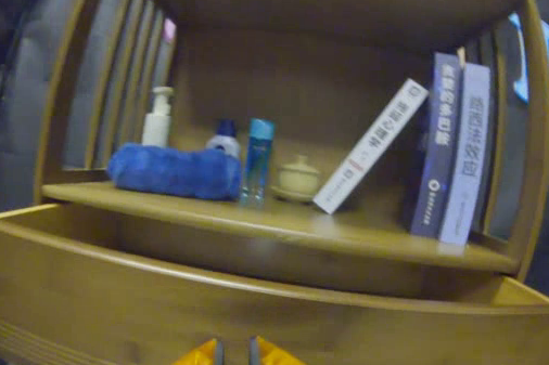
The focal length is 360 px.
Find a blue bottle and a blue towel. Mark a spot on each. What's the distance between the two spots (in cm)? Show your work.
Blue bottle: pixel (260, 127), depth ≈ 55.4 cm
Blue towel: pixel (160, 170), depth ≈ 41.7 cm
Offset across the image ≈ 16.2 cm
Depth offset = 55.4 - 41.7 = 13.7 cm
Distance = √(offset across the image² + depth offset²) = √(16.2² + 13.7²) = 21.2 cm
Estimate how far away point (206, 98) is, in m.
0.652
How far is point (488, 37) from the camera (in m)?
0.367
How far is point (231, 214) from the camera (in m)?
0.363
